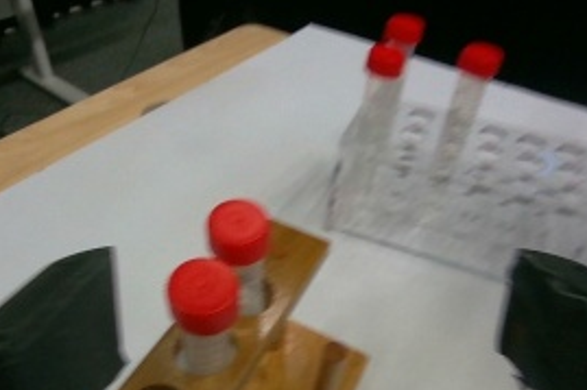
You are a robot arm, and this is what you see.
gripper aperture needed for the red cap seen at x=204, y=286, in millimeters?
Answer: 19 millimeters
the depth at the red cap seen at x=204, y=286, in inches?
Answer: 5.2 inches
